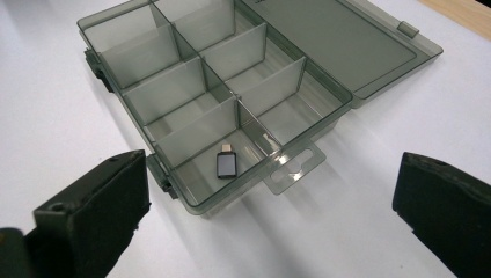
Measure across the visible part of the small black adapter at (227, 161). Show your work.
Physical size ~ 1.4 cm
Edges: (217, 161), (235, 161)
Size in pixels = 235 - 217 = 18 px
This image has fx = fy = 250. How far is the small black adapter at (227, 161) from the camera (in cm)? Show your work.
Depth = focal length * physical size / size in pixels = 250 * 1.4 / 18 = 19.4 cm
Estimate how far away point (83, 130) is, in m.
0.21
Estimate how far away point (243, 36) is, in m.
0.20
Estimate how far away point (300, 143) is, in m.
0.16
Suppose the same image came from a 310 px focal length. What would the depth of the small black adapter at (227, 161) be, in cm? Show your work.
Depth = focal length * physical size / size in pixels = 310 * 1.4 / 18 = 24.1 cm
